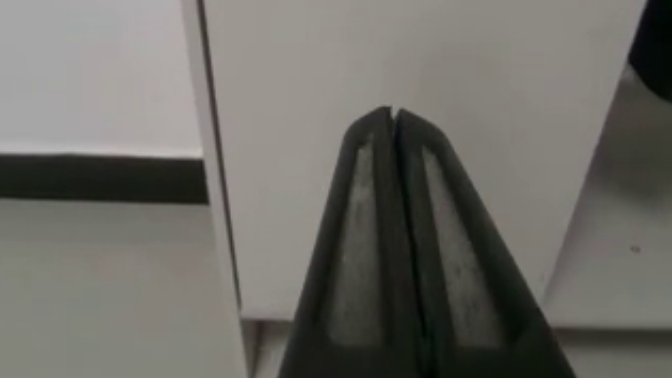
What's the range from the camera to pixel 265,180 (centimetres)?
42.0 cm.

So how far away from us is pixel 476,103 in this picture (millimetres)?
380 mm.

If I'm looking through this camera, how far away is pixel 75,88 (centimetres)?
67.9 cm.

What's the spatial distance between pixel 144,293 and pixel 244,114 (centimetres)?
36.2 cm.

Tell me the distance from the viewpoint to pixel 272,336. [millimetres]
635 mm.

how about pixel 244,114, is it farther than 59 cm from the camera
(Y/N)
N.

